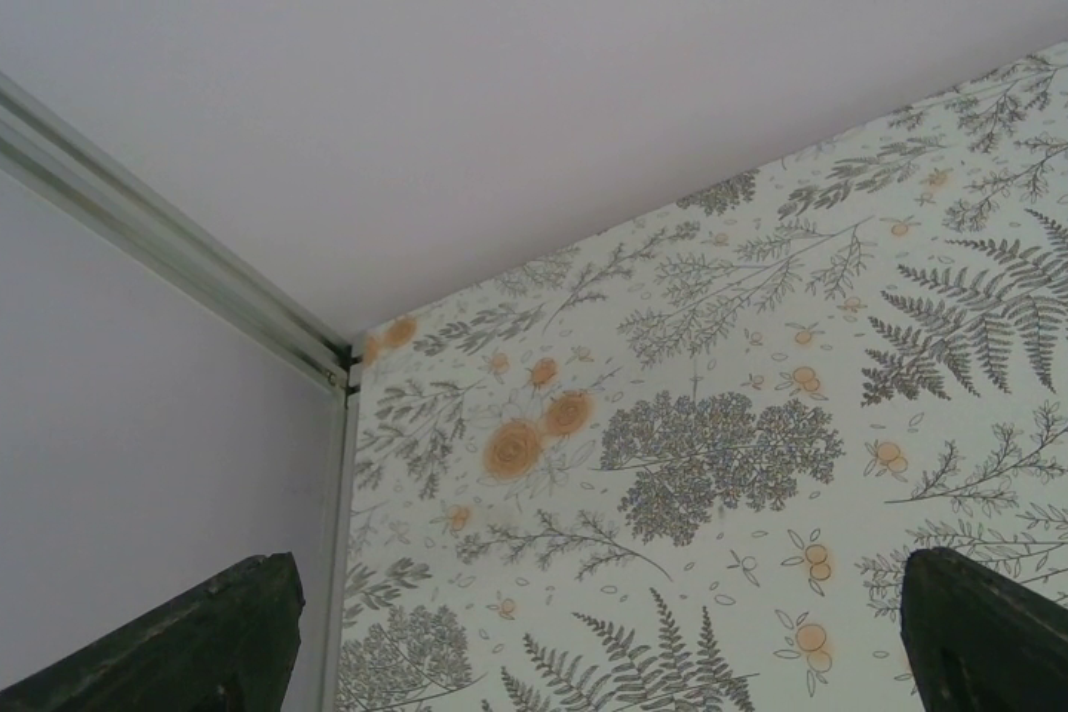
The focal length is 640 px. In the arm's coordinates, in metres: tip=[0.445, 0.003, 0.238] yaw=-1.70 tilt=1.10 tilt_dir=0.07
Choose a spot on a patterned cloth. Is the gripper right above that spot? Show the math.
Patterned cloth: at (859, 364)
Going straight down, the gripper lands: below the picture
Offset right in the picture ≈ 0.062 m
Offset up in the picture ≈ 0.165 m
Picture right, in the arm's axes = (cos(yaw), sin(yaw)) = (cos(-1.70), sin(-1.70)) = (-0.129, -0.992)
Picture up, in the arm's axes = (-sin(yaw), cos(yaw)) = (0.992, -0.129)
Move = offset right · picture right + offset up · picture up = 0.062 · (-0.129, -0.992) + 0.165 · (0.992, -0.129) = (0.156, -0.083) m
Goal = tip + move = (0.445, 0.003) + (0.156, -0.083) = (0.601, -0.080) m
Length of the move = √(0.156² + (-0.083)²) = 0.177 m
Lined up (within 0.02 m)? 0.177 ≥ 0.02, so no
